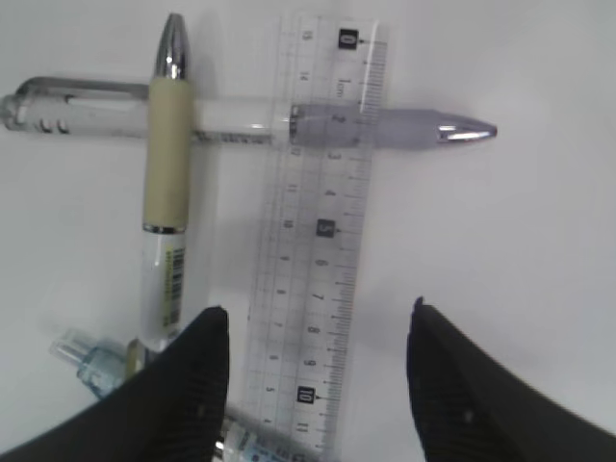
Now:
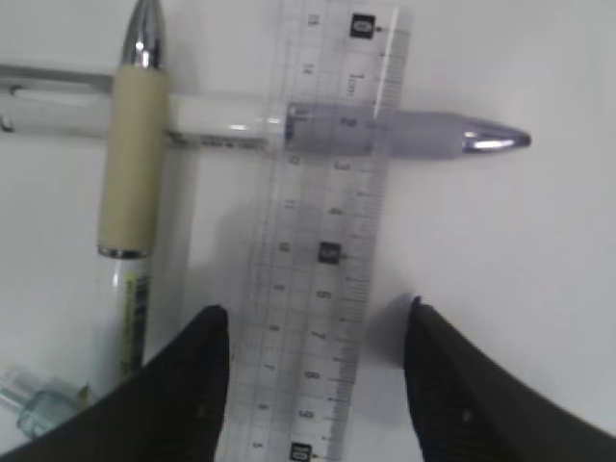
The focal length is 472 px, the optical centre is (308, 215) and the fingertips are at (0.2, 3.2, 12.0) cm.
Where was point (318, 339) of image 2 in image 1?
[318, 300]
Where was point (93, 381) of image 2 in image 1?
[141, 335]
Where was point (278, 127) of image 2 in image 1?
[283, 125]
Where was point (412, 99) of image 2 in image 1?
[393, 98]
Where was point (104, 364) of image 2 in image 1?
[149, 320]
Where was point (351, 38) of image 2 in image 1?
[339, 49]
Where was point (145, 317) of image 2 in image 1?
[181, 281]
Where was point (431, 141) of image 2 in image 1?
[409, 134]
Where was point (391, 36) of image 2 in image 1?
[371, 46]
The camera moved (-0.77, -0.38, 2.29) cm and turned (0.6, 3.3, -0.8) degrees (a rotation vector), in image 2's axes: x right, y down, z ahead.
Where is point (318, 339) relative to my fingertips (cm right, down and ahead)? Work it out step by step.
In image 1: (318, 300)
Lens distortion: small
With the camera's turn undone = (318, 300) rotated by (-0.6, -3.3, 0.8) degrees = (290, 305)
Parallax in y = 305 - 339 = -34 px
Pixels from centre = 305 - 215 = 90 px
Depth = (focal length * move down - pixels from centre * move ahead) / parallax = (472 * (-0.38) - 90 * 2.29) / (-34) = (-179.36 - 206.1) / (-34) = -385.46 / (-34) = 11.3 cm
Right of the camera = (x - centre x) * depth / focal length = (318 - 308) * 11.3 / 472 = 0.2 cm
Down from the camera = (y - centre y) * depth / focal length = (339 - 215) * 11.3 / 472 = 3.0 cm
From the fingertips = (right, down, depth) - fingertips = (0.2, 3.0, 11.3) - (0.2, 3.2, 12.0) = (0.0, -0.2, -0.7) cm
Between the fingers? yes
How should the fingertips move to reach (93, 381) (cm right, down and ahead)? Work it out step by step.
In image 1: (141, 335)
Lens distortion: small
With the camera's turn undone = (141, 335) rotated by (-0.6, -3.3, 0.8) degrees = (107, 340)
Parallax in y = 340 - 381 = -41 px
Pixels from centre = 340 - 215 = 125 px
Depth = (focal length * move down - pixels from centre * move ahead) / parallax = (472 * (-0.38) - 125 * 2.29) / (-41) = (-179.36 - 286.25) / (-41) = -465.61 / (-41) = 11.4 cm
Right of the camera = (x - centre x) * depth / focal length = (93 - 308) * 11.4 / 472 = -5.2 cm
Down from the camera = (y - centre y) * depth / focal length = (381 - 215) * 11.4 / 472 = 4.0 cm
From the fingertips = (right, down, depth) - fingertips = (-5.2, 4.0, 11.4) - (0.2, 3.2, 12.0) = (-5.4, 0.8, -0.6) cm
Between the fingers? no
